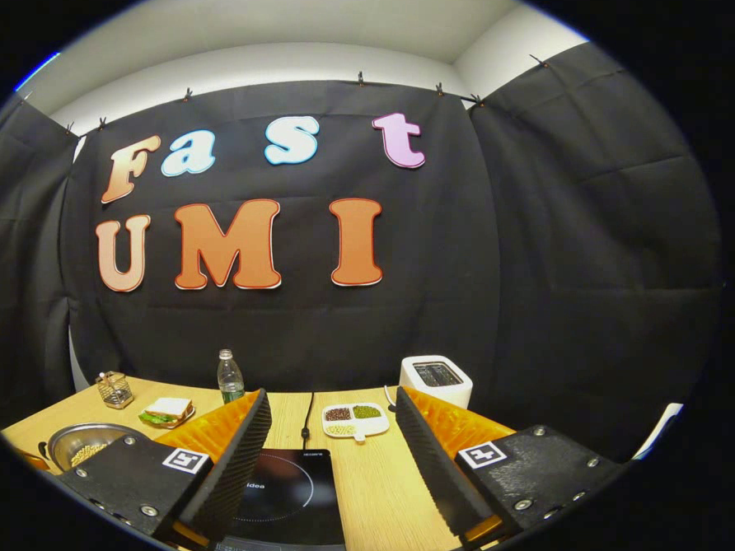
Q: What distance separates point [393, 223] from the camera? Report lengths in inches.
A: approx. 34.0 inches
Q: Estimate how far from the lens point [319, 321] is. Report lengths in inches.
A: approx. 32.0 inches
Q: Is point [417, 144] less than 20 inches from the camera?
A: no
Q: Based on this photo, what's the distance between point [393, 223] and point [520, 411]? Report lengths in inches.
A: approx. 36.1 inches
Q: What's the distance from my viewpoint to point [292, 108]? Report lengths in inches.
A: approx. 31.1 inches
